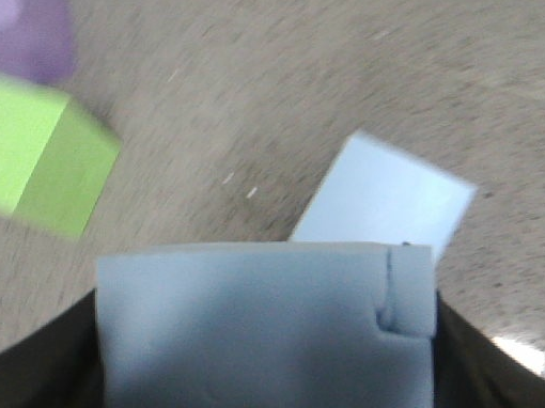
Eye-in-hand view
Input: Is the distance from the camera to point 460,206 smaller than the distance from the camera to point 465,125? Write 1 for yes and 0 for no.
Output: 1
Input: In this image, which is closer: point 118,10 or point 308,341?
Output: point 308,341
Input: how far away is point 156,283 from the camera in this shot
In inches, please. Leave out the unit.
Output: 3.5
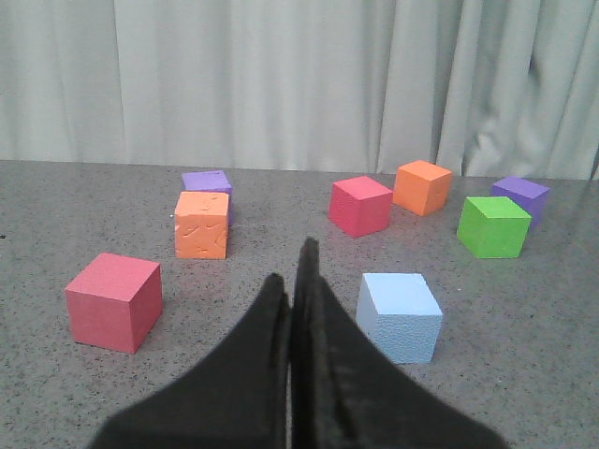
Input: Is the distance from the camera to point 379,373 smaller than the distance from the camera to point 554,165? Write 1 for yes and 0 for no.
Output: 1
Input: In this image, which is closer: point 522,108 or point 17,402?
Output: point 17,402
Input: how far away is point 24,181 from the camera in this shot
In inches, please. Leave out the unit.
Output: 28.6
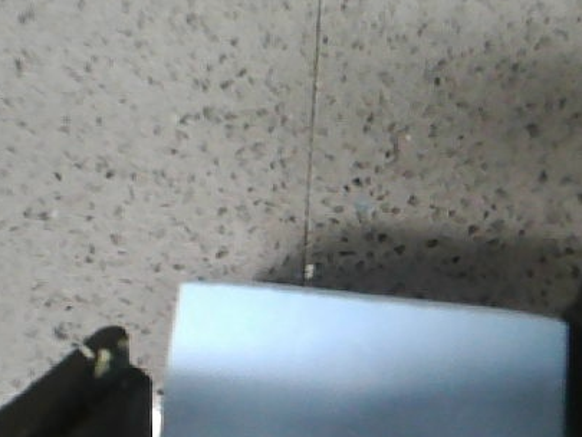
Input: Is the distance from the camera to point 52,117 smaller than the distance from the camera to point 234,321? Write 1 for yes and 0 for no.
Output: 0
Input: how far away is point 367,233 from the camera in this shot
In inches, please. Leave out the unit.
Output: 6.5
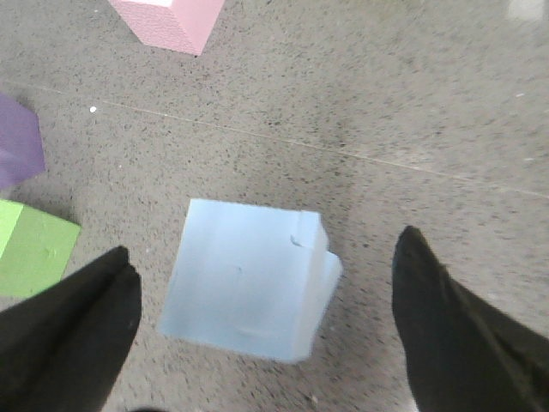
Input: Is the distance from the camera to point 395,396 smaller than the distance from the camera to point 134,49? Write 1 for yes and 0 for no.
Output: 1
Input: how far away is point 358,43 from the camera in this shot
In inches, please. Leave out the unit.
Output: 13.2
